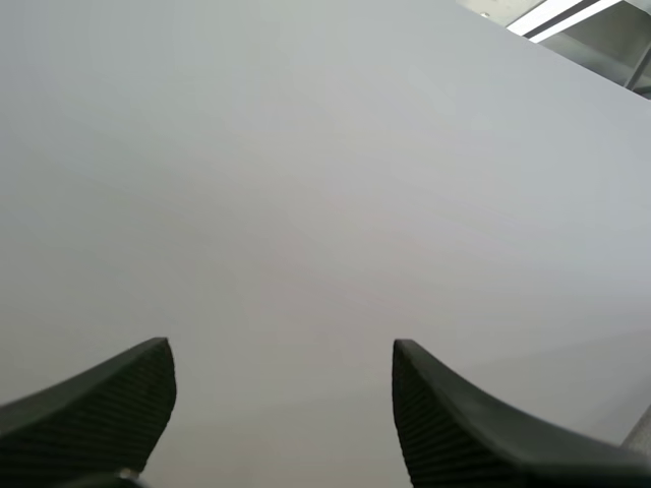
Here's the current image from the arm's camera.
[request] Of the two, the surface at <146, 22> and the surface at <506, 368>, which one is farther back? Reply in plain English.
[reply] It's the surface at <506, 368>.
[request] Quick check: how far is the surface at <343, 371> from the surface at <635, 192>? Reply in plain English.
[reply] Just about 13.1 inches.
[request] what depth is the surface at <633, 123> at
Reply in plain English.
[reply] 13.4 inches, roughly.
